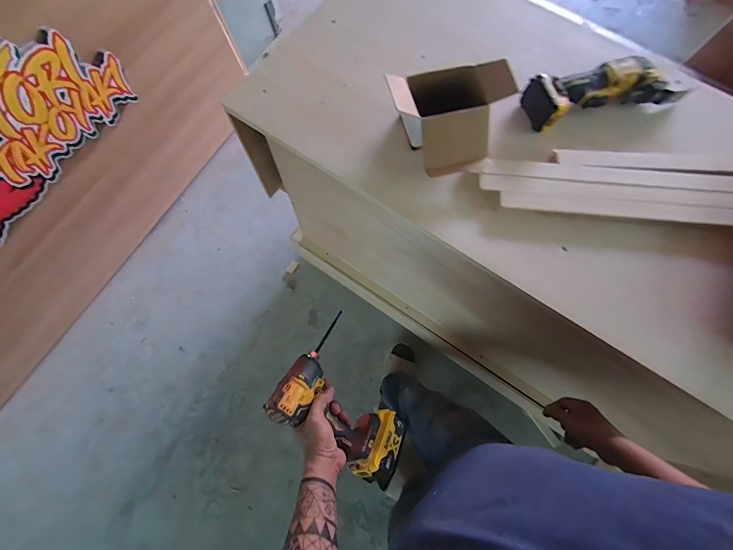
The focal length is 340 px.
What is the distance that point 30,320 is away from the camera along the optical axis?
1.348 meters

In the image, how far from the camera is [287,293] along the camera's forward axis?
1437 millimetres

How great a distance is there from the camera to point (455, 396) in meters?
1.299

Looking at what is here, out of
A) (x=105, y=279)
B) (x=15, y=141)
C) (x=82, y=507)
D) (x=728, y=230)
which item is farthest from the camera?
(x=105, y=279)

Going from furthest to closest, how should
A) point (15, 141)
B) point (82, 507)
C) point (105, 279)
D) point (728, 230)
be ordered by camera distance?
point (105, 279)
point (82, 507)
point (15, 141)
point (728, 230)

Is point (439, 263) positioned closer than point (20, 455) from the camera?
Yes

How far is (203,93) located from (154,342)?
1043 mm

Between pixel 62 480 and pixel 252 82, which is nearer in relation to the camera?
pixel 252 82

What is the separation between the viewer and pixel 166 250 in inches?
57.50

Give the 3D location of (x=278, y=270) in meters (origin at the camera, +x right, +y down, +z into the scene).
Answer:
(-0.377, -0.021, 1.462)

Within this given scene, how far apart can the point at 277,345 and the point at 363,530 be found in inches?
28.35

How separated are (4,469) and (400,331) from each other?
1534mm

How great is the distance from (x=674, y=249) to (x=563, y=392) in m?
0.602

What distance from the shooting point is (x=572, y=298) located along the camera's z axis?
556 mm

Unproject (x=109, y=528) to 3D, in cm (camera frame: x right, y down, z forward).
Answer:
(-91.0, 89.6, 120.8)

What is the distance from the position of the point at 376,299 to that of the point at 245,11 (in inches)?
64.16

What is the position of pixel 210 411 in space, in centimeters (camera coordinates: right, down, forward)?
(-60.0, 52.4, 131.4)

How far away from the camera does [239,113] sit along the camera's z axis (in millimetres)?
645

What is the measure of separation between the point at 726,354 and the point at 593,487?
1.406 feet

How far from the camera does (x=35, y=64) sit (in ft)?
3.087

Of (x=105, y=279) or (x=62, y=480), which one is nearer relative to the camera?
(x=62, y=480)

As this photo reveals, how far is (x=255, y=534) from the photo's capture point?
119.5 cm

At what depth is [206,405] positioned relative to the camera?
4.317 ft
